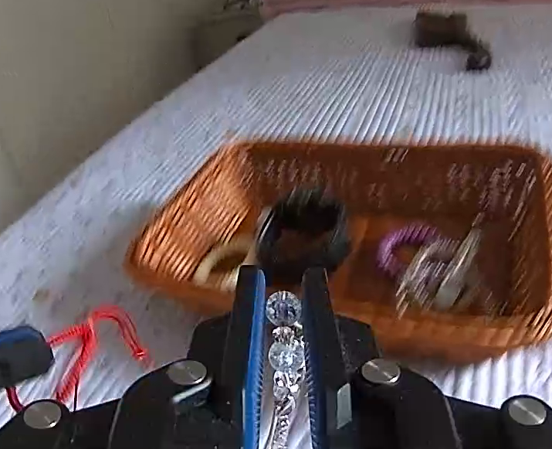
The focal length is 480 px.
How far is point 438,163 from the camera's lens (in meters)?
0.359

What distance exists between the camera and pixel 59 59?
128.0cm

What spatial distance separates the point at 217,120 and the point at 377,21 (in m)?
0.505

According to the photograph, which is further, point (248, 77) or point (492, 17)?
point (492, 17)

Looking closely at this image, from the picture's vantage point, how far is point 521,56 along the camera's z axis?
0.647 metres

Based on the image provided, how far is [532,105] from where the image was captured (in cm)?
51.3

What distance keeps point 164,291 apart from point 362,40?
0.713 metres

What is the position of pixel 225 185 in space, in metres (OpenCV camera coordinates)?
(-0.045, -0.034, 0.421)

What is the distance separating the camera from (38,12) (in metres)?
1.170

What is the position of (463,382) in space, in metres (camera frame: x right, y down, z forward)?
(0.111, 0.098, 0.260)

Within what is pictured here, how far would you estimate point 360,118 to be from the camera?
0.567 metres

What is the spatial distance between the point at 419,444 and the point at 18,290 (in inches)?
17.78

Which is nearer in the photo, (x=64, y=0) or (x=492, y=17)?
(x=492, y=17)

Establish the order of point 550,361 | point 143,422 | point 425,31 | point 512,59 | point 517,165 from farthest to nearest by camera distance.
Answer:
point 425,31 > point 512,59 > point 517,165 > point 550,361 > point 143,422

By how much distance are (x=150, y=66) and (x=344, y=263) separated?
1.532 meters

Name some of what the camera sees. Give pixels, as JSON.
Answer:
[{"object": "silver crystal-bead chain", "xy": [283, 344]}]

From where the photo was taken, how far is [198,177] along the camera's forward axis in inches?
15.56

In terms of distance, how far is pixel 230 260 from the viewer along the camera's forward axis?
374 millimetres
